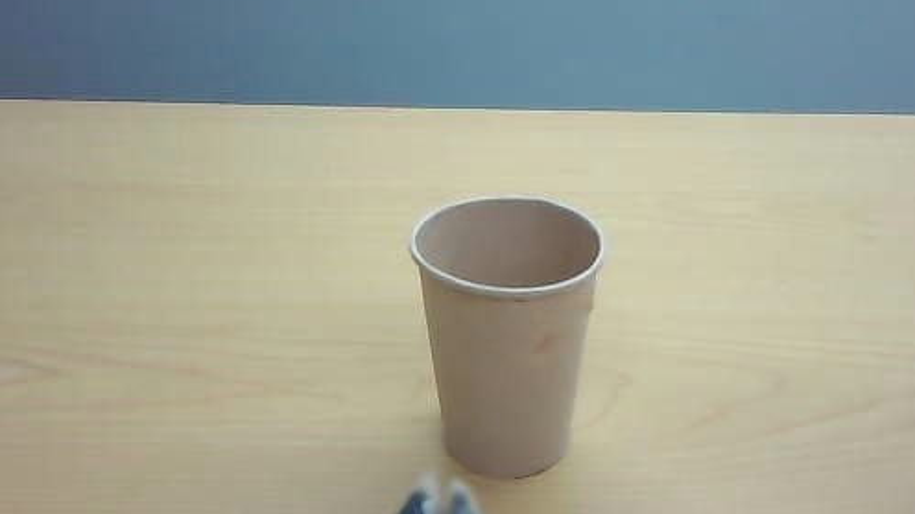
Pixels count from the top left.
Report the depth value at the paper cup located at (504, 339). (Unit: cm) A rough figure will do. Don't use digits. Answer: twenty-nine centimetres
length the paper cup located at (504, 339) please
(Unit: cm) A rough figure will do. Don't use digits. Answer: eleven centimetres
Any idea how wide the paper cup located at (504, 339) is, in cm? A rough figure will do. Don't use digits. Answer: six centimetres
